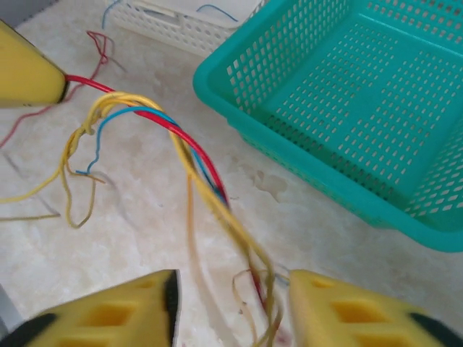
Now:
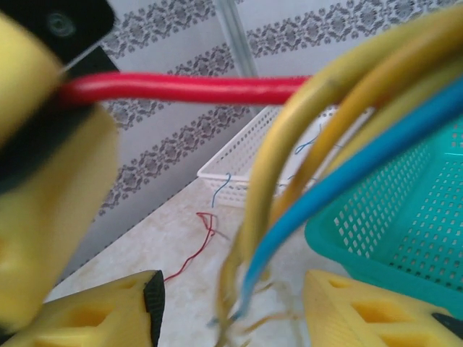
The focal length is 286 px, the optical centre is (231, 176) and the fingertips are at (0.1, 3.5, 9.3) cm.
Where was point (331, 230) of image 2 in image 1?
[222, 78]
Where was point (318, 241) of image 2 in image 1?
[204, 89]
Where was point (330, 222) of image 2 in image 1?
[222, 69]
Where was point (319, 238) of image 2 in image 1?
[206, 86]
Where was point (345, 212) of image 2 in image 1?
[240, 61]
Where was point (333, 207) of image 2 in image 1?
[228, 55]
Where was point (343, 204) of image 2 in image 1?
[241, 52]
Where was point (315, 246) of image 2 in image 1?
[202, 94]
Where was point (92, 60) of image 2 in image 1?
out of view
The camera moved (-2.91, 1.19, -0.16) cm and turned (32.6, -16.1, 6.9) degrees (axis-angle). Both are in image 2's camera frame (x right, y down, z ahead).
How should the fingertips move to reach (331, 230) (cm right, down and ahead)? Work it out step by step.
Match in image 1: (222, 78)
Lens distortion: small
Corrected for the turn = (222, 78) rotated by (-32.6, 16.1, -6.9) degrees = (303, 243)
Shift in x = 303 − 331 = -28 px
Pixels from centre = 303 − 231 = 72 px
Depth = (focal length × move right − pixels from centre × move ahead) ÷ shift = (286 × (-2.91) − 72 × (-0.16)) ÷ (-28) = (-832.26 − (-11.52)) ÷ (-28) = -820.74 ÷ (-28) = 29.3 cm
Right of the camera = (x − centre x) × depth ÷ focal length = (331 − 231) × 29.3 ÷ 286 = 10.2 cm
Down from the camera = (y − centre y) × depth ÷ focal length = (230 − 176) × 29.3 ÷ 286 = 5.5 cm
From the fingertips = (right, down, depth) − fingertips = (10.2, 5.5, 29.3) − (0.1, 3.5, 9.3) = (10.1, 2.0, 20.0) cm
Between the fingers? no
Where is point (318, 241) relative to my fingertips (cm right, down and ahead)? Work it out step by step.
Match in image 1: (204, 89)
Lens distortion: small
Corrected for the turn = (204, 89) rotated by (-32.6, 16.1, -6.9) degrees = (287, 256)
Shift in x = 287 − 318 = -31 px
Pixels from centre = 287 − 231 = 56 px
Depth = (focal length × move right − pixels from centre × move ahead) ÷ shift = (286 × (-2.91) − 56 × (-0.16)) ÷ (-31) = (-832.26 − (-8.96)) ÷ (-31) = -823.3 ÷ (-31) = 26.6 cm
Right of the camera = (x − centre x) × depth ÷ focal length = (318 − 231) × 26.6 ÷ 286 = 8.1 cm
Down from the camera = (y − centre y) × depth ÷ focal length = (241 − 176) × 26.6 ÷ 286 = 6.0 cm
From the fingertips = (right, down, depth) − fingertips = (8.1, 6.0, 26.6) − (0.1, 3.5, 9.3) = (8.0, 2.5, 17.3) cm
Between the fingers? no
